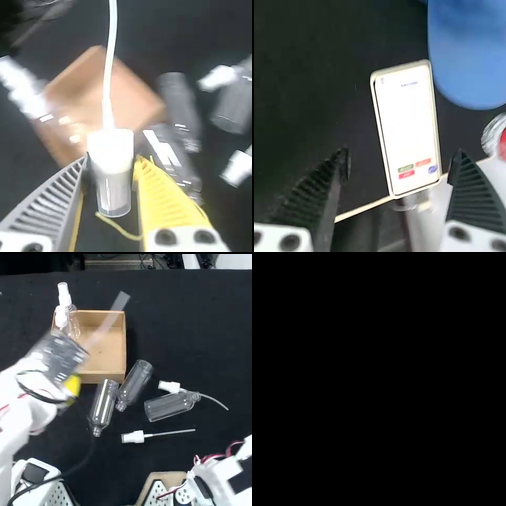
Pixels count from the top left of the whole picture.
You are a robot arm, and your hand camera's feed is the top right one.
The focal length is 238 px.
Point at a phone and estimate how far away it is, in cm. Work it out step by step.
Location: (408, 126)
Endpoints: (398, 66), (419, 191)
Size in pixels = sqrt((419 - 398)**2 + (191 - 66)**2) = 127 px
True size ~ 17.3 cm
Depth = focal length * true size / size in pixels = 238 * 17.3 / 127 = 32.4 cm
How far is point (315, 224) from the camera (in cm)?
8.5
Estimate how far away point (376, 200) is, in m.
0.320
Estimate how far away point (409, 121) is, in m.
0.304
